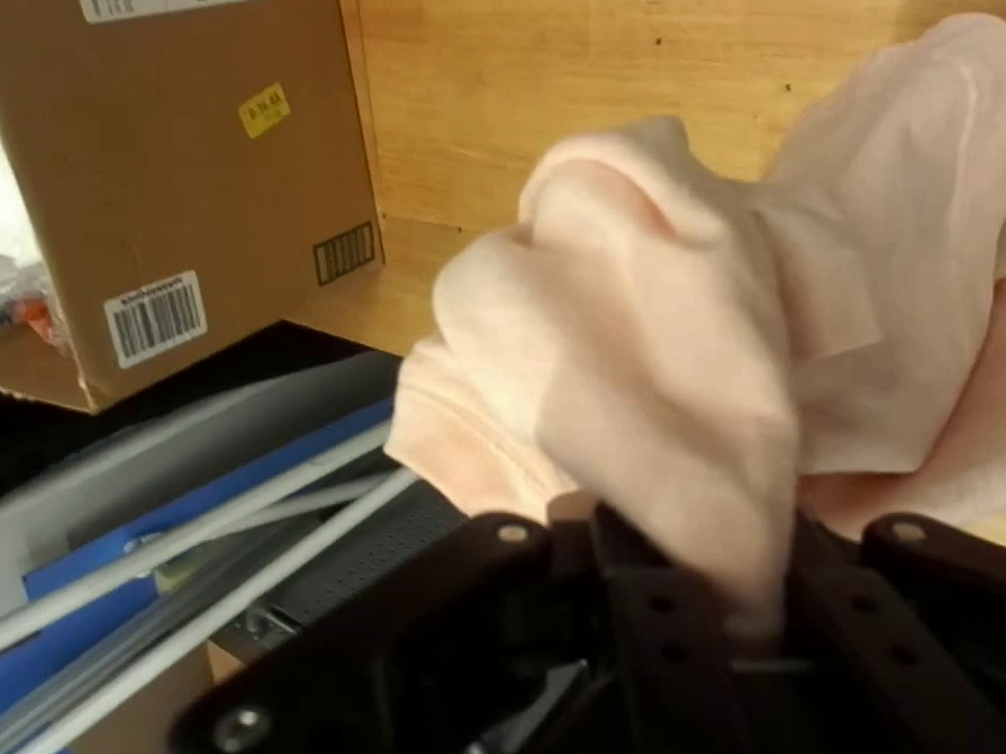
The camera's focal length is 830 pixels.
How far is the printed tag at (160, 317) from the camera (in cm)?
62.9
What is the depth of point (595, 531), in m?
0.124
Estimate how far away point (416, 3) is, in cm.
66.0
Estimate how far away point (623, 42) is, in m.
0.579
